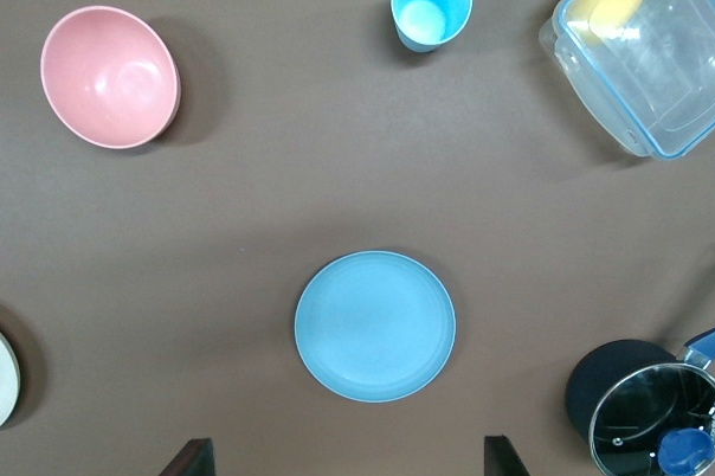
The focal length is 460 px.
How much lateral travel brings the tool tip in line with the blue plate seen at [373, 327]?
I'd say 0.4 centimeters to the right.

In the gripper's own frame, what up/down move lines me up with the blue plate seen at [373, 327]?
It's 5.5 centimeters down.

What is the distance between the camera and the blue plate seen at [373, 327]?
Roughly 59.1 centimeters from the viewpoint.

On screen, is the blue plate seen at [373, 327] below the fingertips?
No.

